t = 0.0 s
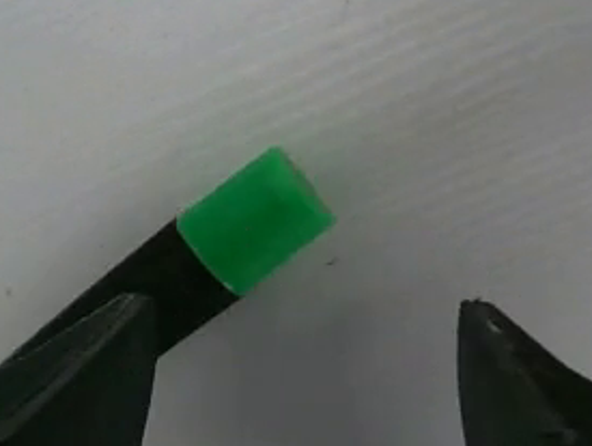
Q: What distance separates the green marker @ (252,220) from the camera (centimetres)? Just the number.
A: 21.7
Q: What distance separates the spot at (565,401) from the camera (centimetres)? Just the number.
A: 9.4
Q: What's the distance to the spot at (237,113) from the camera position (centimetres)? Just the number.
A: 22.4
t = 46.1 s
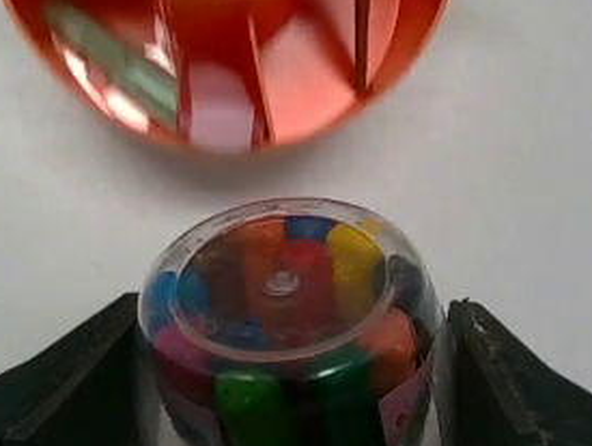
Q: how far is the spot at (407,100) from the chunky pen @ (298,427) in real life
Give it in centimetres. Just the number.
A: 27.2
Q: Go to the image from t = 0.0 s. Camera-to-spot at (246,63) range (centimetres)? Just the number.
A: 22.1
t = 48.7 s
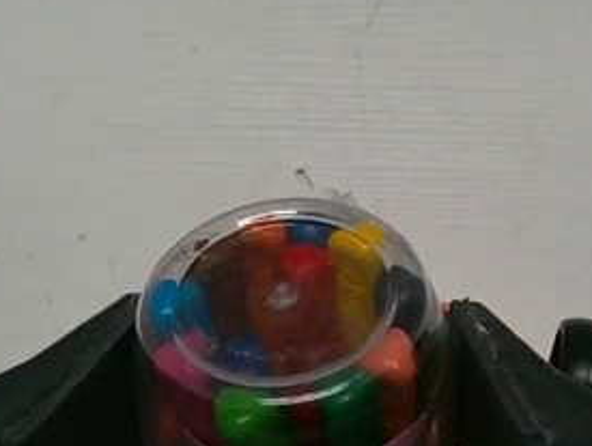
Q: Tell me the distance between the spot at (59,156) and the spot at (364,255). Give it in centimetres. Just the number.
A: 24.0
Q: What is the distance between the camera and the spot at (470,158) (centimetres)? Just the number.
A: 33.7
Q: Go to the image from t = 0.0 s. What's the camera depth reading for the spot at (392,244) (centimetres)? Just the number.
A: 23.4
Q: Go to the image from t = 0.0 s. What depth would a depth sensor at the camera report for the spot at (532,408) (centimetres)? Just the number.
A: 9.2
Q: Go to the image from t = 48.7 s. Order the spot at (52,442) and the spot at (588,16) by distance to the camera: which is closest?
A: spot at (52,442)
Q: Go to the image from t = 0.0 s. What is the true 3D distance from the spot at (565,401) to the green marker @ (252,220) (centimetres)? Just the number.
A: 13.1
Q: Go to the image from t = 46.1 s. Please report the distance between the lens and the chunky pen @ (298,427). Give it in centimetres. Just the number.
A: 11.4
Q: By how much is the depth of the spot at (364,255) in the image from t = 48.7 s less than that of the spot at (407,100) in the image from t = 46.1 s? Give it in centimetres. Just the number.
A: 23.5
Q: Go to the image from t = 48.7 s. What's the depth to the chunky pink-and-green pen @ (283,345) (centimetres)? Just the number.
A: 12.4
